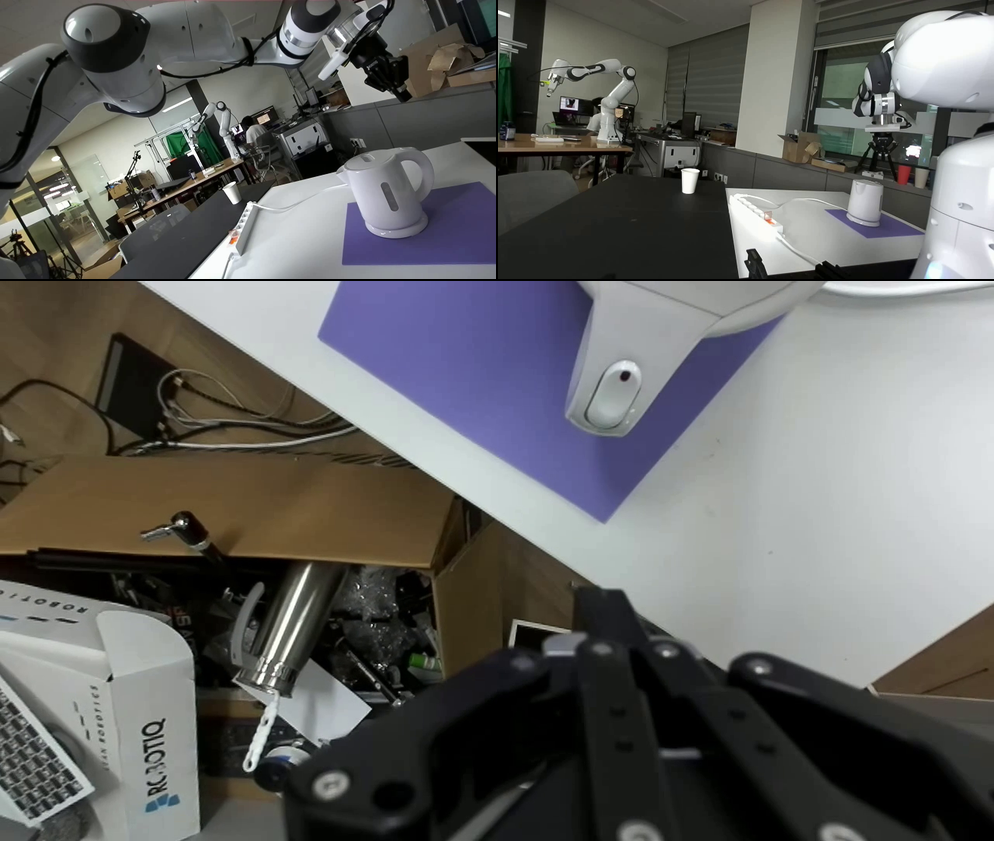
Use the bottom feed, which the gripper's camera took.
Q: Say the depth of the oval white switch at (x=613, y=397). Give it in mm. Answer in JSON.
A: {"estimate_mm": 240}
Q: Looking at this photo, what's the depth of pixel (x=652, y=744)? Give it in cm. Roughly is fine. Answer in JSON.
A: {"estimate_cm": 9}
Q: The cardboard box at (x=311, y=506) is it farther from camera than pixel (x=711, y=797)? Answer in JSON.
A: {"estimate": true}
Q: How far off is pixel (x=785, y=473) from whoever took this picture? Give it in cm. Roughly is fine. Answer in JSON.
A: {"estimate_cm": 43}
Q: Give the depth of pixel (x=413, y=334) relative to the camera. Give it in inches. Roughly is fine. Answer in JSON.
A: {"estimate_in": 16}
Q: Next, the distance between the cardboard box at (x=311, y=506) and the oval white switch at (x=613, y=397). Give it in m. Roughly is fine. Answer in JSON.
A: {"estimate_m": 0.75}
